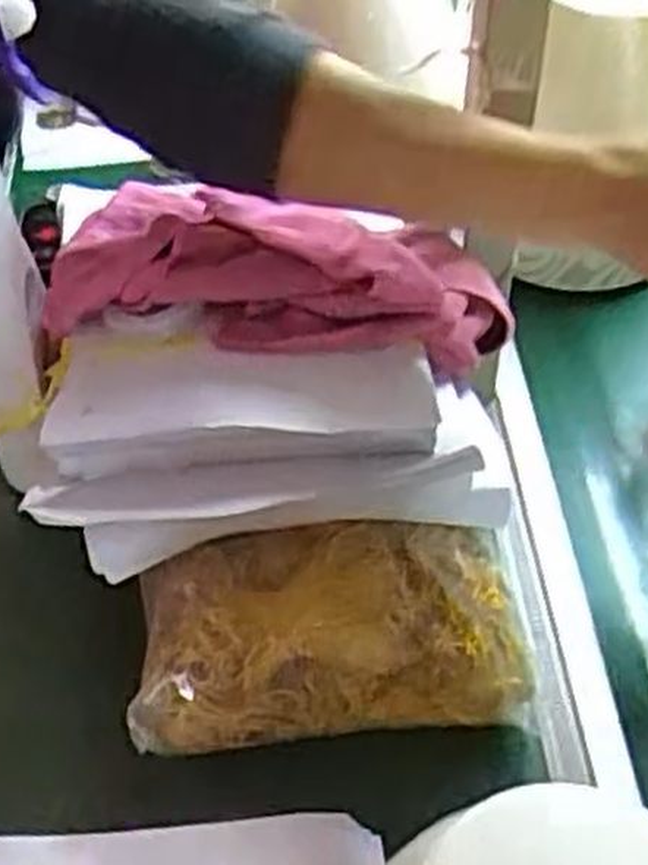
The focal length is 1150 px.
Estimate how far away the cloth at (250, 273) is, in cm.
56.2
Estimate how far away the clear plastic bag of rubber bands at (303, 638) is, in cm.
53.9
